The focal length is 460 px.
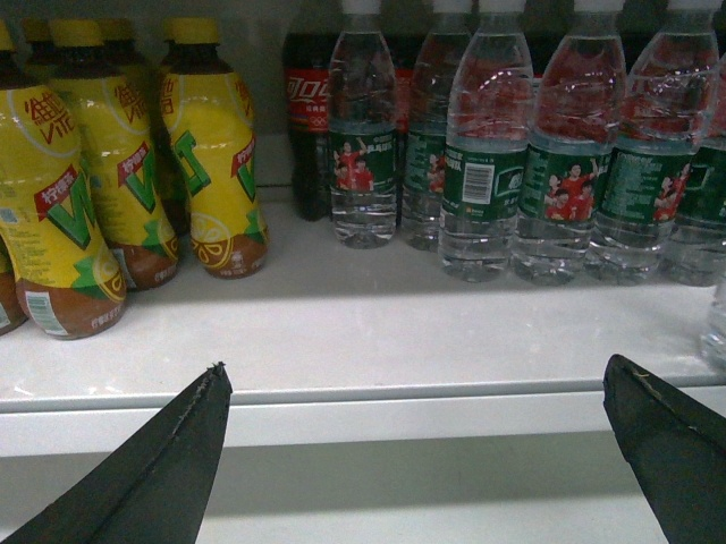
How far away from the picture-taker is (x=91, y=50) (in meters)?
0.312

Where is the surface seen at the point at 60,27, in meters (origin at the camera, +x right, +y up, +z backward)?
(-0.208, 0.170, -0.301)

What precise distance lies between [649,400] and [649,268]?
35.9cm

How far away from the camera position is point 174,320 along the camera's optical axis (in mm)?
357

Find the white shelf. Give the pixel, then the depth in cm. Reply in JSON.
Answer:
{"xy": [374, 328], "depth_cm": 35.3}

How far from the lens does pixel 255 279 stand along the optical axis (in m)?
0.412

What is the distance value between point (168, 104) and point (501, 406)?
0.313 meters

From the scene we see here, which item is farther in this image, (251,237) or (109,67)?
(251,237)

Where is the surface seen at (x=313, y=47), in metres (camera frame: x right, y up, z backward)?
(-0.056, 0.217, -0.417)

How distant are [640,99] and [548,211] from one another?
0.100m

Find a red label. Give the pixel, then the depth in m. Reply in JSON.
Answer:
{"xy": [305, 113], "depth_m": 0.450}

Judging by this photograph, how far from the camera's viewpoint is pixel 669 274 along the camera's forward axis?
40.6 centimetres

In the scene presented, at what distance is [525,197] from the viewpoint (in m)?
0.375

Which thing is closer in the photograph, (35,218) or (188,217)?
(35,218)

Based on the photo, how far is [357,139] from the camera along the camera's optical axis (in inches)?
15.97

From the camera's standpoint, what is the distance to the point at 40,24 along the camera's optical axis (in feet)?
1.044

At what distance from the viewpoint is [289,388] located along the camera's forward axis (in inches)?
11.68

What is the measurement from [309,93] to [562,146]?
23.9 centimetres

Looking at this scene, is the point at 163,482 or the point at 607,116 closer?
the point at 163,482
